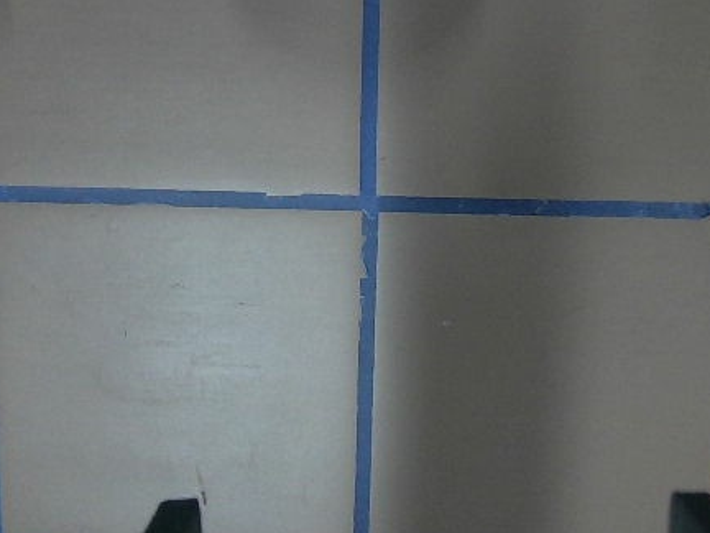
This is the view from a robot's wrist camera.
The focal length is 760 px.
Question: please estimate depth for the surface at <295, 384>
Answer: 19.2 inches

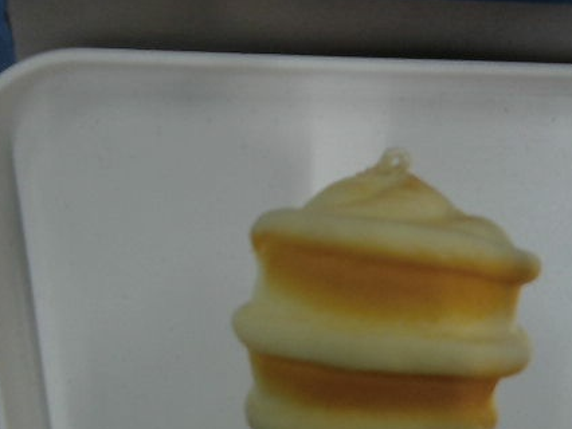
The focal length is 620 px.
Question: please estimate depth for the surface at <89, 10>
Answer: 6.6 inches

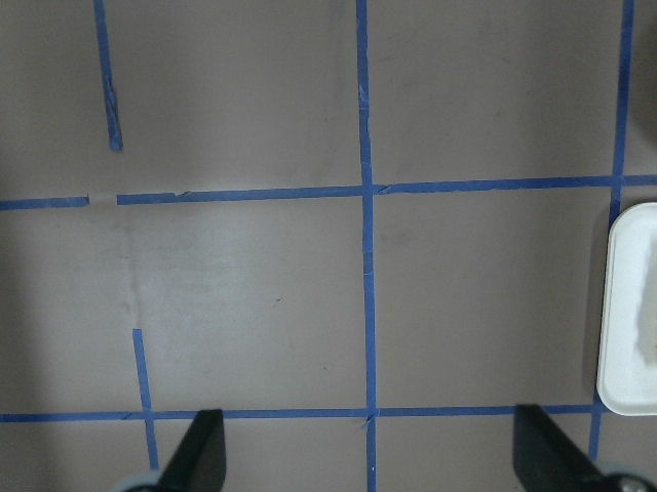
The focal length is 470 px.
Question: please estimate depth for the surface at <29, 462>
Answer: 21.4 inches

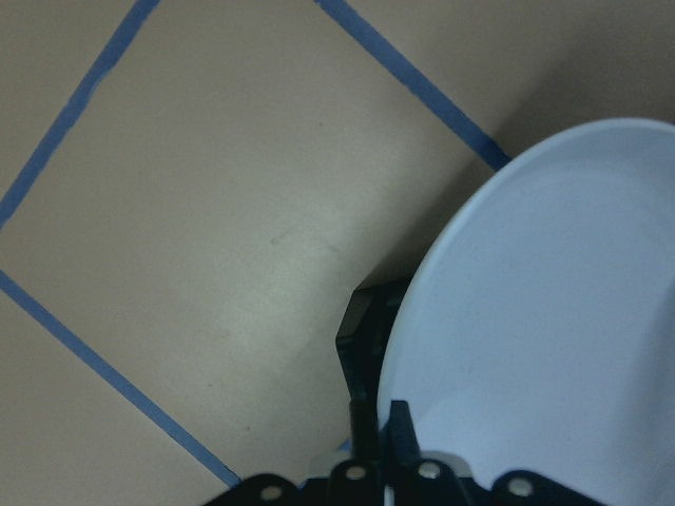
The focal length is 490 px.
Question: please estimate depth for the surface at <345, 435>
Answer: 11.4 inches

